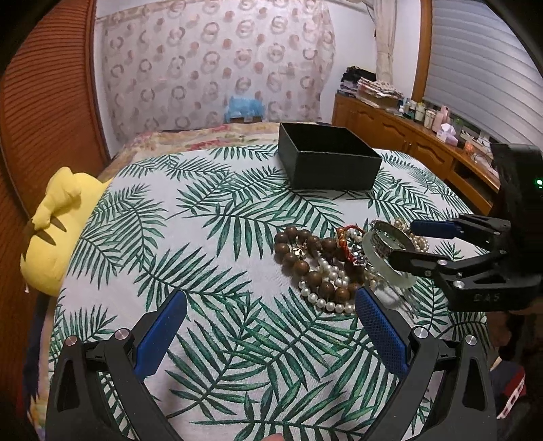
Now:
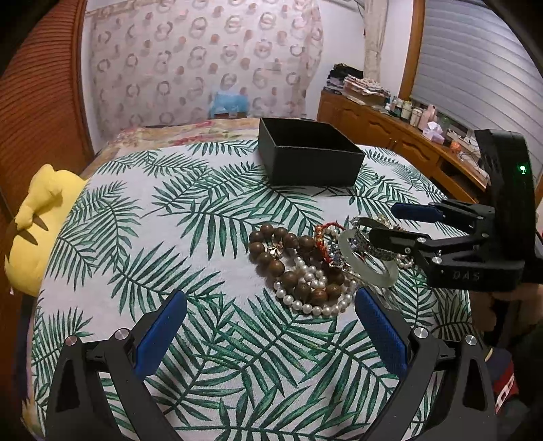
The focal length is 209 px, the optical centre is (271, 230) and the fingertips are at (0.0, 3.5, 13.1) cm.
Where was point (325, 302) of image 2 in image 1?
[347, 300]
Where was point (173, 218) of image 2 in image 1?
[199, 220]
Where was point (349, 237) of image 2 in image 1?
[370, 239]
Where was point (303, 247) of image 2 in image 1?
[326, 248]
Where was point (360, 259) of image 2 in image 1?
[381, 259]
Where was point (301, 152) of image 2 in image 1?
[321, 156]
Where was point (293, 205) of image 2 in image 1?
[315, 208]
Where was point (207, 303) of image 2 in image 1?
[234, 301]
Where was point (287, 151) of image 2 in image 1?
[308, 156]
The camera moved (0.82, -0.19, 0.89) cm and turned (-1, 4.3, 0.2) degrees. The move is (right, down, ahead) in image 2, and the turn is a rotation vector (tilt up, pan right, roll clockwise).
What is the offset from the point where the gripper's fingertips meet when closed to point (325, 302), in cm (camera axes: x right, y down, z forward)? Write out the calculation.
Match in image 1: (347, 300)
Lens distortion: small
With the camera's turn undone = (347, 300) rotated by (1, -4.3, -0.2) degrees = (330, 294)
Disparity in y = 294 - 302 = -8 px, too small to triangulate
Depth ≈ 15.5 cm
Right of the camera ≈ 4.3 cm
Down from the camera ≈ 5.7 cm
From the fingertips = (right, down, depth) - fingertips = (4.3, 5.7, 15.5) - (0.0, 3.5, 13.1) = (4.3, 2.2, 2.4) cm
Between the fingers? no
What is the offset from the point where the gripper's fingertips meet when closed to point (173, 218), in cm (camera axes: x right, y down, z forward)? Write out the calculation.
Match in image 1: (199, 220)
Lens distortion: small
With the camera's turn undone = (199, 220) rotated by (1, -4.3, -0.2) degrees = (181, 216)
Disparity in x = 181 - 173 = 8 px, too small to triangulate
Depth ≈ 20.9 cm
Right of the camera ≈ -10.5 cm
Down from the camera ≈ -1.4 cm
From the fingertips = (right, down, depth) - fingertips = (-10.5, -1.4, 20.9) - (0.0, 3.5, 13.1) = (-10.5, -4.9, 7.8) cm
Between the fingers? no
